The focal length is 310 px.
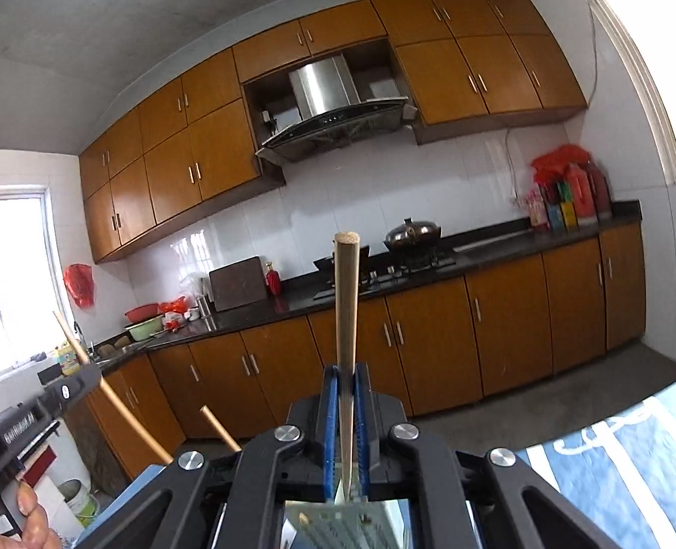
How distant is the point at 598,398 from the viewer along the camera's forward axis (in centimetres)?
102.5

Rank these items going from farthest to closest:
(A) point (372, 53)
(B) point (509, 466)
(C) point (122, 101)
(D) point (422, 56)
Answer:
1. (C) point (122, 101)
2. (A) point (372, 53)
3. (D) point (422, 56)
4. (B) point (509, 466)

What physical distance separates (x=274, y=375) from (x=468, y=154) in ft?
5.766

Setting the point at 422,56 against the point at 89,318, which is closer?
the point at 422,56

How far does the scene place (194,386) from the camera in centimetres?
166.4

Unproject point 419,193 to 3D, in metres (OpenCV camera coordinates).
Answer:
(0.504, -0.513, 1.862)

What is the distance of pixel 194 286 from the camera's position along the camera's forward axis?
6.952 feet

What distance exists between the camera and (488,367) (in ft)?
4.508

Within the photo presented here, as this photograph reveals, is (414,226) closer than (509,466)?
No

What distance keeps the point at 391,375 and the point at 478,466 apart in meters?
1.480

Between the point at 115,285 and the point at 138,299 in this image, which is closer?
the point at 115,285

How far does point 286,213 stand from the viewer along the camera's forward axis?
79.61 inches

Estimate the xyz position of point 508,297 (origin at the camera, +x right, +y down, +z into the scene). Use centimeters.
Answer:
(79.9, 9.8, 130.9)

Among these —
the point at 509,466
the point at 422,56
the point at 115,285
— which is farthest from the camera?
the point at 115,285

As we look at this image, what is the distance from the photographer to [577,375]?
50.57 inches

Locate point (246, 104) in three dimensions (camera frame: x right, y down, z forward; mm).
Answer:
(-540, -1007, 1586)

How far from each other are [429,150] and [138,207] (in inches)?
77.27

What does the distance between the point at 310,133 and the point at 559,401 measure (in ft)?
6.140

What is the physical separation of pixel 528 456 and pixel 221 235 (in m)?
2.175

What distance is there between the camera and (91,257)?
6.321ft

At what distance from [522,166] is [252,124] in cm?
170.6

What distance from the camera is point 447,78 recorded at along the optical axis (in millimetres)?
1385

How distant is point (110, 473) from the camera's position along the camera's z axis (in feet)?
3.848
